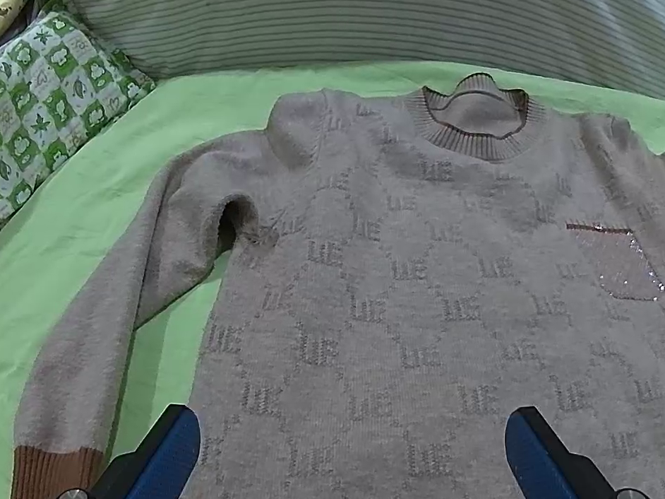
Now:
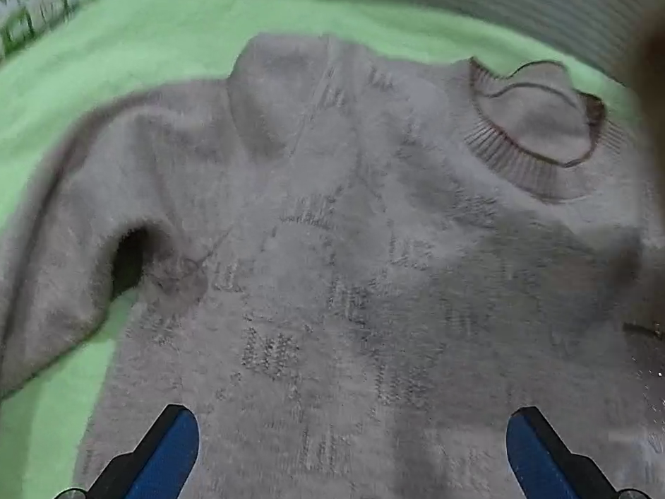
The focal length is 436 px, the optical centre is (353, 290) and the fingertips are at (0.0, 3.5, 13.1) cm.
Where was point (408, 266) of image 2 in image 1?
[401, 209]
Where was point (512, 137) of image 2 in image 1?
[458, 127]
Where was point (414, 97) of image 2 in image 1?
[387, 116]
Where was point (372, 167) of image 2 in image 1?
[367, 161]
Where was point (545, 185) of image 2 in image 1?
[487, 152]
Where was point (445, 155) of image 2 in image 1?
[412, 144]
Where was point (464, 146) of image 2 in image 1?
[426, 141]
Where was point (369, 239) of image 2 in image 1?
[373, 197]
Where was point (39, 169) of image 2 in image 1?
[147, 193]
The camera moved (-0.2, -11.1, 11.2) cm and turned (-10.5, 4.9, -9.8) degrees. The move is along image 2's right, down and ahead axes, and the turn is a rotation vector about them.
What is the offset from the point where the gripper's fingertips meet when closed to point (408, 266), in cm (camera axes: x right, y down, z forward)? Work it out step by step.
In image 1: (401, 209)
Lens distortion: small
Without the rotation = (401, 209) rotated by (10.5, -4.9, 9.8) degrees = (386, 130)
Disparity in y = 130 - 266 = -136 px
Pixels from centre = 130 - 290 = -160 px
Depth = (focal length * move down - pixels from centre * move ahead) / disparity = (436 * (-11.1) - (-160) * 11.2) / (-136) = (-4839.6 - (-1792)) / (-136) = -3047.6 / (-136) = 22.4 cm
Right of the camera = (x - centre x) * depth / focal length = (408 - 353) * 22.4 / 436 = 2.8 cm
Down from the camera = (y - centre y) * depth / focal length = (266 - 290) * 22.4 / 436 = -1.2 cm
From the fingertips = (right, down, depth) - fingertips = (2.8, -1.2, 22.4) - (0.0, 3.5, 13.1) = (2.8, -4.7, 9.3) cm
If I closed now, would that point be between the fingertips? no
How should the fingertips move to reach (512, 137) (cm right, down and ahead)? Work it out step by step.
In image 1: (458, 127)
Lens distortion: large, but it has little effect on this depth
Without the rotation = (458, 127) rotated by (10.5, -4.9, 9.8) degrees = (461, 52)
Disparity in y = 52 - 137 = -85 px
Pixels from centre = 52 - 290 = -238 px
Depth = (focal length * move down - pixels from centre * move ahead) / disparity = (436 * (-11.1) - (-238) * 11.2) / (-85) = (-4839.6 - (-2665.6)) / (-85) = -2174 / (-85) = 25.6 cm
Right of the camera: about 10.2 cm
Down from the camera: about -9.8 cm
From the fingertips = (right, down, depth) - fingertips = (10.2, -9.8, 25.6) - (0.0, 3.5, 13.1) = (10.2, -13.3, 12.5) cm
If I closed now, would that point be between the fingertips? no
